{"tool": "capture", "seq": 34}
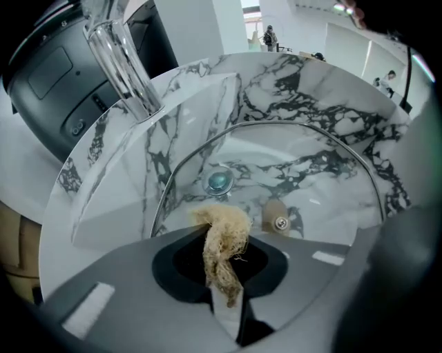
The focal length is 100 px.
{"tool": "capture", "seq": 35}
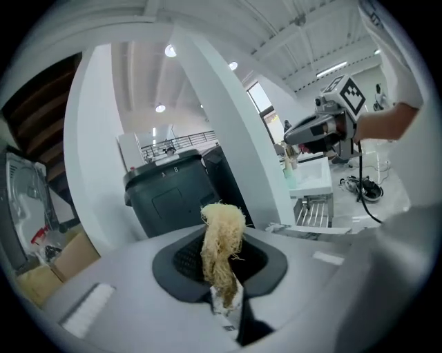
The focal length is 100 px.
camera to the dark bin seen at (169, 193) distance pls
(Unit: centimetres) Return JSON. {"result_cm": 53.0}
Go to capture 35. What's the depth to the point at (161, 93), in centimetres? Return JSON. {"result_cm": 330.7}
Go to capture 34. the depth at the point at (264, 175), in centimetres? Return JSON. {"result_cm": 17.7}
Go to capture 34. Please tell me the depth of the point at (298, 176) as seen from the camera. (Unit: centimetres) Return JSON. {"result_cm": 15.9}
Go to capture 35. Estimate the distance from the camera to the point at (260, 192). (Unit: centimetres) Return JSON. {"result_cm": 57.2}
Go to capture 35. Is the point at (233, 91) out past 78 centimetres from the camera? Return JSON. {"result": false}
